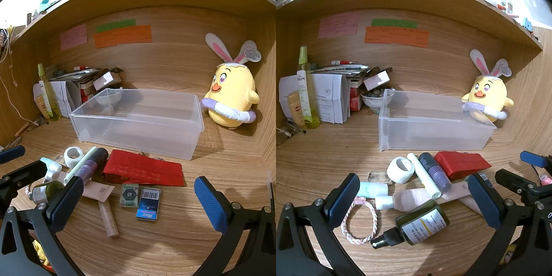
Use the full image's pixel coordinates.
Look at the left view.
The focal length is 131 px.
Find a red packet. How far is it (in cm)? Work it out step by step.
Position in the image: (145, 171)
Endpoints: (105, 165), (182, 173)
Span in the image = √((182 - 105)² + (173 - 165)²) = 77 px
Actual span ≈ 12.7 cm
Distance from the camera = focal length × actual span / span in the image = 131 × 12.7 / 77 = 21.6 cm
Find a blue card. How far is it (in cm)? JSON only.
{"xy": [148, 204], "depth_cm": 16.4}
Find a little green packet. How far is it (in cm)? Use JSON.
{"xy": [129, 195], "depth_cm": 17.4}
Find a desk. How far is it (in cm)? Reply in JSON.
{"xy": [162, 244], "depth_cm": 12.3}
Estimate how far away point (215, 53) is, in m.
0.283
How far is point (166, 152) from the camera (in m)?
0.234
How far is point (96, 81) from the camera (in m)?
0.380
